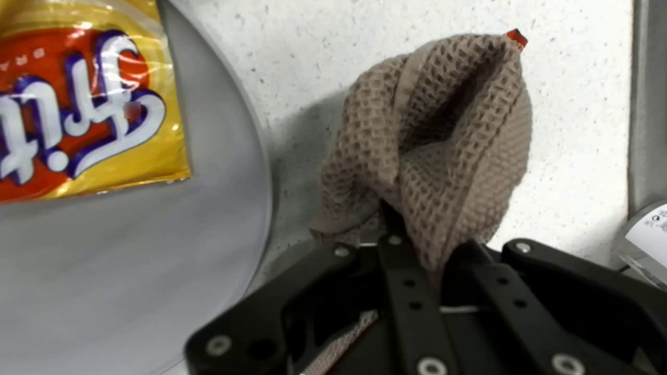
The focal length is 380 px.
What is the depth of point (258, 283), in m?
0.25
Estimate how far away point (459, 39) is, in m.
0.13
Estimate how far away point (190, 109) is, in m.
0.18
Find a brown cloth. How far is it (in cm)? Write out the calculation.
Pixel: (469, 157)
Edge pixels: (343, 110), (520, 178)
Span in the image = √((520 - 343)² + (178 - 110)²) = 190 px
True span ≈ 6.4 cm
Distance = focal length × true span / span in the image = 380 × 6.4 / 190 = 12.8 cm
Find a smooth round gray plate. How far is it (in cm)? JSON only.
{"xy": [224, 235], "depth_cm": 21.9}
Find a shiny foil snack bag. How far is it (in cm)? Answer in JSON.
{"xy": [105, 120], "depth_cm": 15.7}
